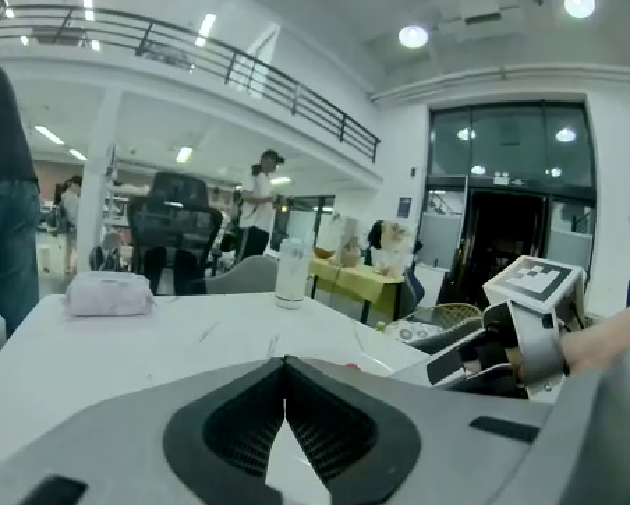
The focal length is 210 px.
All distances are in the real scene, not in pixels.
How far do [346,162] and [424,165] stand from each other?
73.81 inches

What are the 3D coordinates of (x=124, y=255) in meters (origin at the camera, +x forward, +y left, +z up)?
(2.071, 2.442, -0.040)

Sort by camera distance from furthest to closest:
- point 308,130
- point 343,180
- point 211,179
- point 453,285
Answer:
point 343,180 > point 453,285 > point 308,130 > point 211,179

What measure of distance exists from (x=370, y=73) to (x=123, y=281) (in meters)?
6.499

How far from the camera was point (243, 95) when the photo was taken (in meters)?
2.534

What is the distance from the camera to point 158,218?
897mm

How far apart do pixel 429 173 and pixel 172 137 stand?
219.71 inches

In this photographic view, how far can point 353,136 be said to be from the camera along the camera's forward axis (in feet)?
15.246

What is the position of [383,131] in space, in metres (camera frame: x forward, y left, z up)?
(5.205, -1.913, 3.187)

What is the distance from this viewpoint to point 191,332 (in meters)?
0.325

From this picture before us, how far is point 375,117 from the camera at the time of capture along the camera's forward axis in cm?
519.8

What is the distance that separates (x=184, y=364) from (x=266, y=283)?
0.915m

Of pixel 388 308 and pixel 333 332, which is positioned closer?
pixel 333 332

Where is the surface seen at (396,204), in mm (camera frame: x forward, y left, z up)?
(4923, -1946, 1131)

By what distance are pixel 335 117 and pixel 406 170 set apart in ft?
6.747

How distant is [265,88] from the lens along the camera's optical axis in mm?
3068

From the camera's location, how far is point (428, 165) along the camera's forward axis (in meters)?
4.699

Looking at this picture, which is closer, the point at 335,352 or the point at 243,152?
the point at 335,352

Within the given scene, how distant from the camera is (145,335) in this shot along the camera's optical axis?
268mm

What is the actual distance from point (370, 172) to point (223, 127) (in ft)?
11.304

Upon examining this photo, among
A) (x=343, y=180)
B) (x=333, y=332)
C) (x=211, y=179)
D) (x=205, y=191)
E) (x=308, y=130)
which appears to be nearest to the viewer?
(x=333, y=332)

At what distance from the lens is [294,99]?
11.276 ft
